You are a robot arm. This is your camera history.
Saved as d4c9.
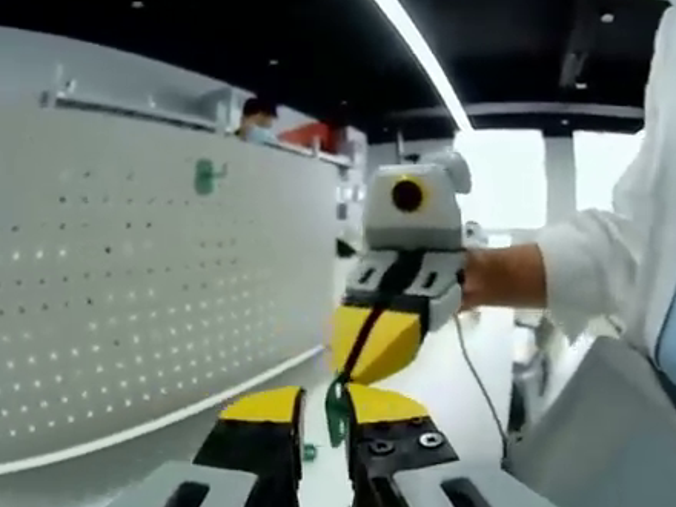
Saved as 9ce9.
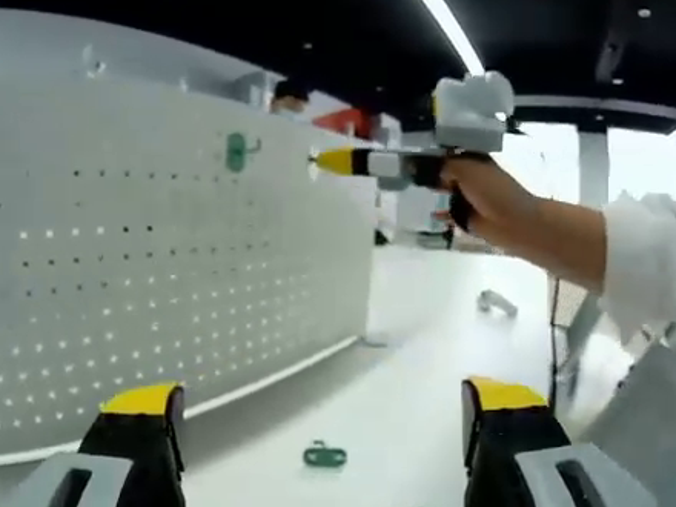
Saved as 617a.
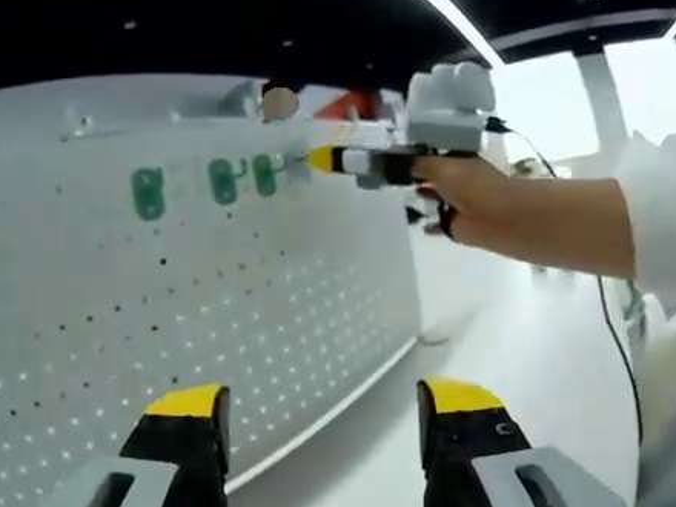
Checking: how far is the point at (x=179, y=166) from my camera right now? ~26.0 centimeters
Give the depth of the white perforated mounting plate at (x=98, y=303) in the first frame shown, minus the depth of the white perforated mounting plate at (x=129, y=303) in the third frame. 4.4 centimeters
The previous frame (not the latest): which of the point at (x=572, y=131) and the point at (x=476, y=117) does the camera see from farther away The point at (x=572, y=131)
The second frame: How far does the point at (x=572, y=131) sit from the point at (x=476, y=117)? ~552.2 centimeters
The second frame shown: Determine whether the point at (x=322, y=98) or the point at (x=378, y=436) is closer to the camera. The point at (x=378, y=436)
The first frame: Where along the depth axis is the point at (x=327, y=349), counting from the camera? ~64.6 centimeters
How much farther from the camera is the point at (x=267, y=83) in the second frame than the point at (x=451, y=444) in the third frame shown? 269.0 centimeters
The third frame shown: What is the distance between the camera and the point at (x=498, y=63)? ~404.9 centimeters
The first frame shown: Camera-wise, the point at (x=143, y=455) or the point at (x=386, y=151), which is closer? The point at (x=143, y=455)
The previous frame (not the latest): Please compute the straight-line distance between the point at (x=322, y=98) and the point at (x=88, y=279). ~426.0 centimeters
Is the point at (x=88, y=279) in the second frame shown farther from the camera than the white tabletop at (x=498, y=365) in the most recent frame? No
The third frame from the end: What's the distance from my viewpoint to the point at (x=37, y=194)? ~20.2 centimeters
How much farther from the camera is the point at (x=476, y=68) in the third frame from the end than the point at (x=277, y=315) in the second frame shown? 285.3 centimeters
